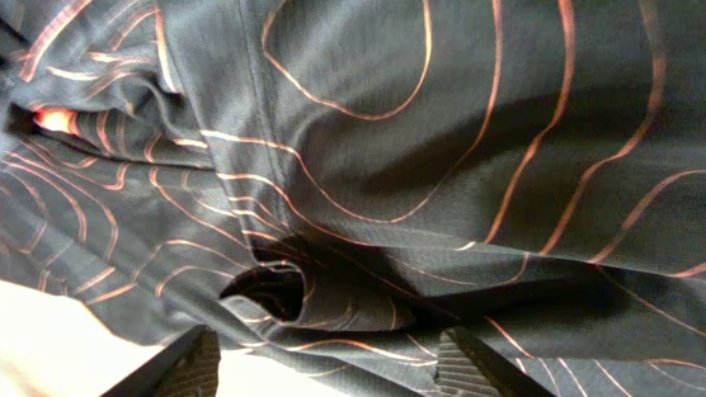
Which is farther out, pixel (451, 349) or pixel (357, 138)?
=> Pixel (357, 138).
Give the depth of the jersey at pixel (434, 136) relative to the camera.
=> 10.2 cm.
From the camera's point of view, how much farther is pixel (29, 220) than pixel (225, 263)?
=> 2.5 cm.
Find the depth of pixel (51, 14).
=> 11.3 cm.
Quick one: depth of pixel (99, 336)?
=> 26.2 cm.
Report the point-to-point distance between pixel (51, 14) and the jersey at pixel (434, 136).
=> 11.4 cm.
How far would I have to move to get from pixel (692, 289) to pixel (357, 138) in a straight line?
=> 9.4 cm.
